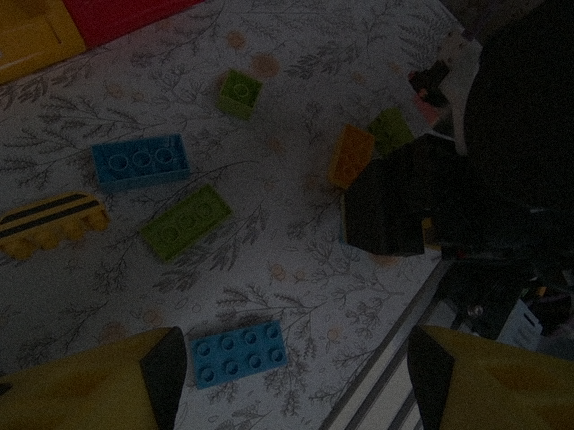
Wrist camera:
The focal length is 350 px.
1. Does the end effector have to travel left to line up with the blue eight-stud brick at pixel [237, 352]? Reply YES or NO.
YES
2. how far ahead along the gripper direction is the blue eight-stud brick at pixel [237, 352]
10.4 cm from the fingertips.
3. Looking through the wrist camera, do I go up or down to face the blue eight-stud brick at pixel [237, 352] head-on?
Shift down, then it points at the blue eight-stud brick at pixel [237, 352].
